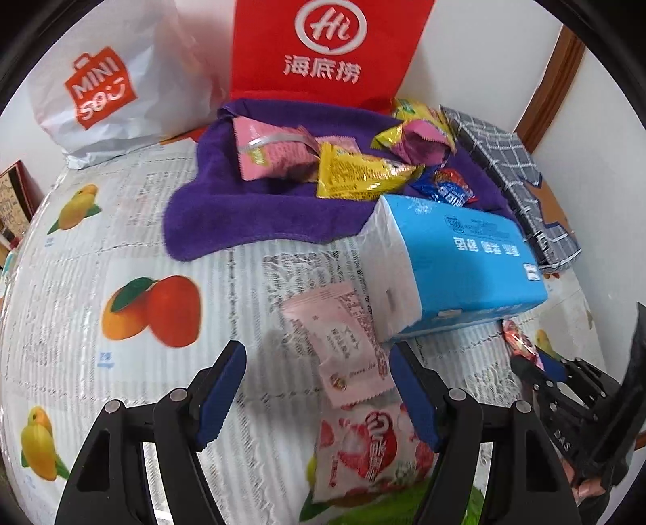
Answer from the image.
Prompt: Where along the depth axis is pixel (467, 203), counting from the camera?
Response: 25.8 centimetres from the camera.

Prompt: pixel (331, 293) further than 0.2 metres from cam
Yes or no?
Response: no

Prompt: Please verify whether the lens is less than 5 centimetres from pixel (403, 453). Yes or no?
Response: no

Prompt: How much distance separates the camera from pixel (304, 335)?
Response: 15.6 centimetres from the camera.

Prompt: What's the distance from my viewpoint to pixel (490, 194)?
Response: Estimated at 25.2 centimetres.

